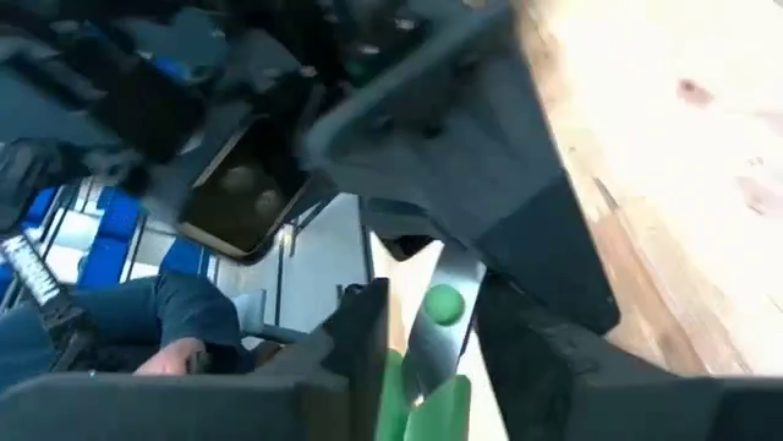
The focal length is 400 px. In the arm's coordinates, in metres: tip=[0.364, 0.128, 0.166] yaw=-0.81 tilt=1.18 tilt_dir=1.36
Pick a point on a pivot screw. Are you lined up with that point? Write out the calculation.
Pivot screw: pixel (443, 304)
Where the gripper would land if lowered vertically: (434, 291)
Offset right in the image: about 0.003 m
Offset up in the image: about -0.004 m
Image right, in the arm's axes = (cos(yaw), sin(yaw)) = (cos(-0.81), sin(-0.81)) = (0.689, -0.724)
Image up, in the arm's axes = (-sin(yaw), cos(yaw)) = (0.724, 0.689)
Move = offset right * image right + offset up * image up = 0.003 * (0.689, -0.724) + (-0.004) * (0.724, 0.689) = (-0.001, -0.005) m
Target = tip + move = (0.364, 0.128) + (-0.001, -0.005) = (0.363, 0.123) m
Length of the move = sqrt((-0.001)^2 + (-0.005)^2) = 0.005 m
Lined up (within 0.02 m)? 0.005 < 0.02, so yes
